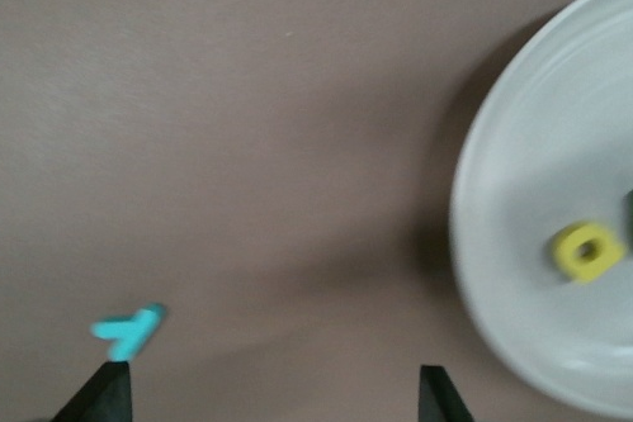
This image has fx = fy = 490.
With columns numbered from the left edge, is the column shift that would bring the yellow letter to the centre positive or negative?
Negative

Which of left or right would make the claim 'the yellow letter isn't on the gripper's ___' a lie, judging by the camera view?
Right

